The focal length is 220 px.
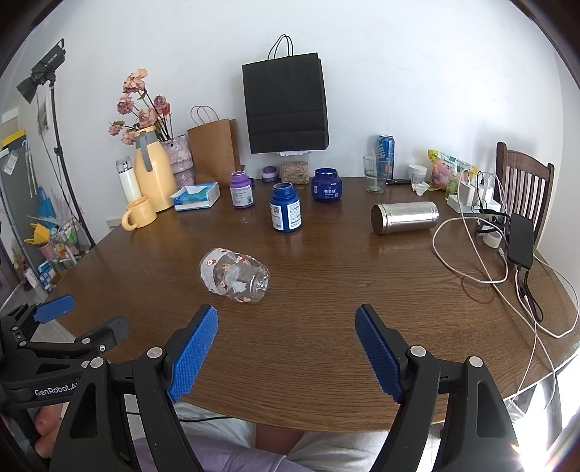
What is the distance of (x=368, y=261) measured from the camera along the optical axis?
0.379 m

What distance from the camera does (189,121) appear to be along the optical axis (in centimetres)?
76.0

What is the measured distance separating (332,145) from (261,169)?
0.297 meters

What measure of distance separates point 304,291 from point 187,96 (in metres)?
0.883

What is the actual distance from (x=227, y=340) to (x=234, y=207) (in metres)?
0.450

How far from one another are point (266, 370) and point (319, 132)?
631mm

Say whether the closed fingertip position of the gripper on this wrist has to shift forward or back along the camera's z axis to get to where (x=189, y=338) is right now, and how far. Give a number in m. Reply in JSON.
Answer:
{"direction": "back", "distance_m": 0.048}

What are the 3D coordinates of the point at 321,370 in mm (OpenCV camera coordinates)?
(40, 143, 227)

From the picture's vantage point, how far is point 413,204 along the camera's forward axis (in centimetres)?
41.8

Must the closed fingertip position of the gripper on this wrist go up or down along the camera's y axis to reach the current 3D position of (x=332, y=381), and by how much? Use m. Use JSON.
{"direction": "down", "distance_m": 0.115}

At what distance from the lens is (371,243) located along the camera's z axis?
426 mm

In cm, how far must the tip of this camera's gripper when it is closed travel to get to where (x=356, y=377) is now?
15.9

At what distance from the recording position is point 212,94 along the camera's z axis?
0.685 metres

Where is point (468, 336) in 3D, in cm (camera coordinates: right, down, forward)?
(25.3, 12.6, 21.4)

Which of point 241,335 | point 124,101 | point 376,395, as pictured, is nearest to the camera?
point 376,395

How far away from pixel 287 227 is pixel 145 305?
1.073 ft

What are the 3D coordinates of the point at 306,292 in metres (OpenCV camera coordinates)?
(0.029, 0.071, 0.334)

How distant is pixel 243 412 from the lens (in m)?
0.188

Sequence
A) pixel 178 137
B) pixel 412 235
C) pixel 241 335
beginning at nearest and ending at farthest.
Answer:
pixel 241 335
pixel 412 235
pixel 178 137

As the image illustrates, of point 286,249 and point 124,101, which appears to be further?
point 124,101

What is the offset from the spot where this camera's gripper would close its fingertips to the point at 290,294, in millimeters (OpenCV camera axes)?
(3, 38, 205)

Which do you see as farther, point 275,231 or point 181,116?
point 181,116

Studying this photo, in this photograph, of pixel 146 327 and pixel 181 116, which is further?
pixel 181 116

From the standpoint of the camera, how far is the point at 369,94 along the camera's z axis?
60.4cm

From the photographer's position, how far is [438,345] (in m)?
0.219

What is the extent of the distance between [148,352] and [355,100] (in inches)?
32.98

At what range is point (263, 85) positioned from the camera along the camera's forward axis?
0.565m
